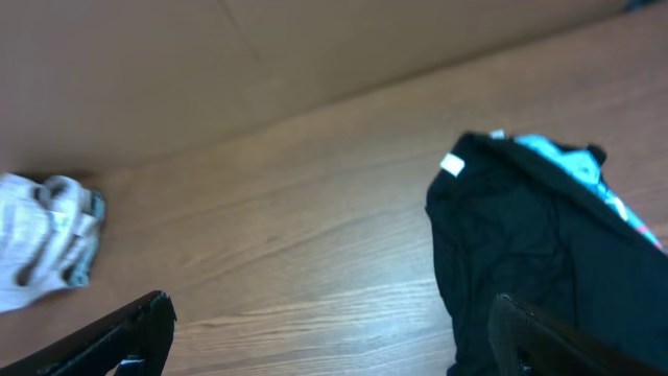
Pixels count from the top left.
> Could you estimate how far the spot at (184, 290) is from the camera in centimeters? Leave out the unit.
62.6
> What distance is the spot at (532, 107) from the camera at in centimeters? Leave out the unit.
58.1
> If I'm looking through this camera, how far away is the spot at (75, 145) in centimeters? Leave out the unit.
68.3
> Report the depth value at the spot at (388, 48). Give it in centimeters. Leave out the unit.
59.7
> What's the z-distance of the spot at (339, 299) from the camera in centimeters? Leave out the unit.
54.6
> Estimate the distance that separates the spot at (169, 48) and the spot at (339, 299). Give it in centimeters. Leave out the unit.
47.0
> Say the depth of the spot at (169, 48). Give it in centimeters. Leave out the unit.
51.0
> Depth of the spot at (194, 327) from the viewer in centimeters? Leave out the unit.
59.4
